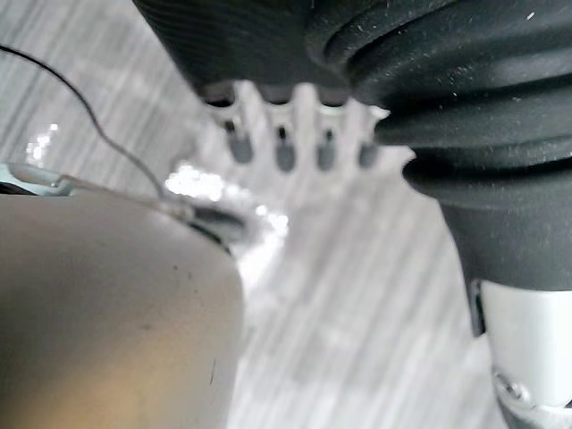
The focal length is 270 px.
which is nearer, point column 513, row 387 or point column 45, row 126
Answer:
point column 513, row 387
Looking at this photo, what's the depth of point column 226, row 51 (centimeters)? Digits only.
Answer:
7.6
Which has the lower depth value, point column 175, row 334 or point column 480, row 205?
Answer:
point column 480, row 205
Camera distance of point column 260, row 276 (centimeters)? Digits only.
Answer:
58.8
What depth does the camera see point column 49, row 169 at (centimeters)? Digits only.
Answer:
50.9
